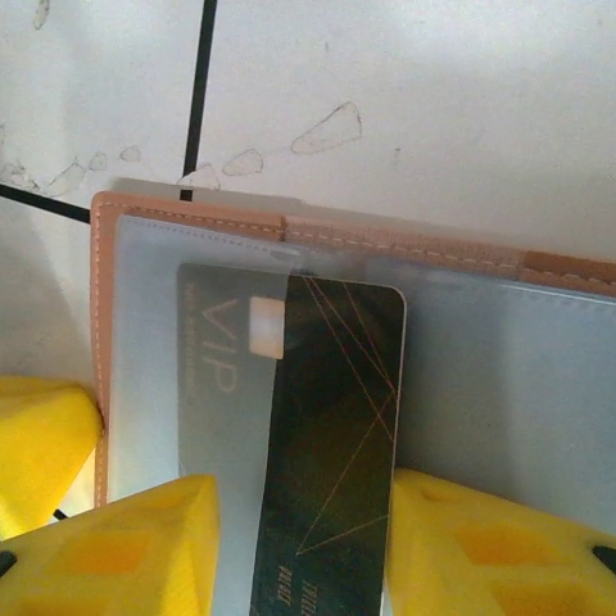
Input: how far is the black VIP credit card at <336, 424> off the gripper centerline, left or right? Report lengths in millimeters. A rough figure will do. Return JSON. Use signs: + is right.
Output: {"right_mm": 6}
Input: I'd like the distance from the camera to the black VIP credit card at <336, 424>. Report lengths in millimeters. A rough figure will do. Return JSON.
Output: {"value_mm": 85}
